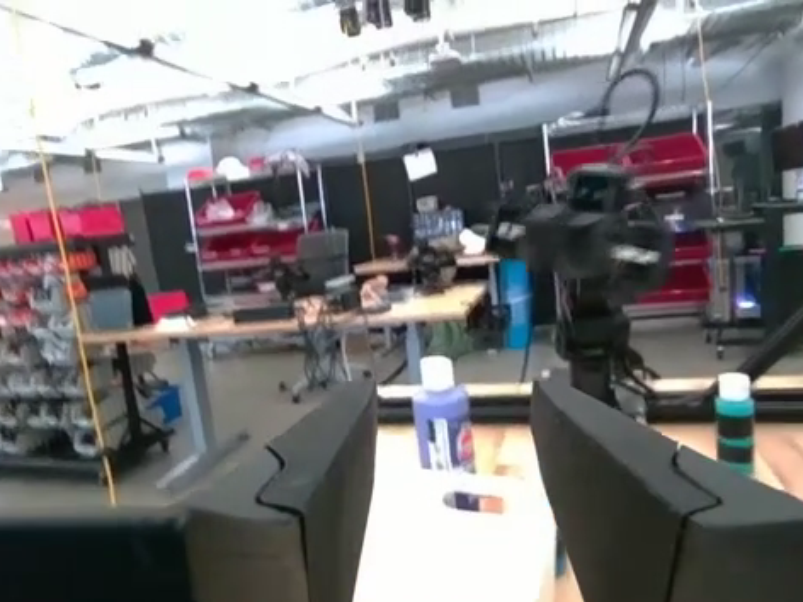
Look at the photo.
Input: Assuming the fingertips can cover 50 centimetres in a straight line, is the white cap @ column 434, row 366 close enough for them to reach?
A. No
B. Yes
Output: B
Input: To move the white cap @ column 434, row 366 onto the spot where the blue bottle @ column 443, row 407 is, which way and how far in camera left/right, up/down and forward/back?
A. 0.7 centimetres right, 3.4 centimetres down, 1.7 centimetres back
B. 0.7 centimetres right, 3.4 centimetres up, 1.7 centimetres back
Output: A
